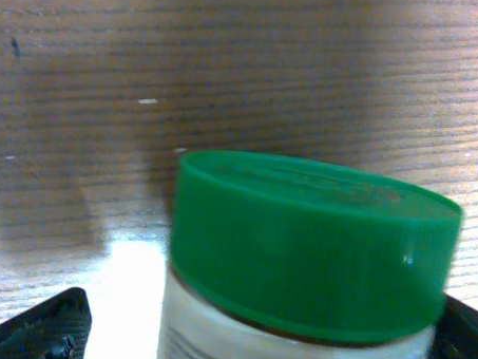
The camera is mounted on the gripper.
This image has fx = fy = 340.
sideways alignment to the ribbed green lid at (x=322, y=277): 0.6 in to the right
distance from camera to the ribbed green lid at (x=322, y=277): 2.8 in
tool-frame up/down offset to the ribbed green lid at (x=322, y=277): 0.9 in up
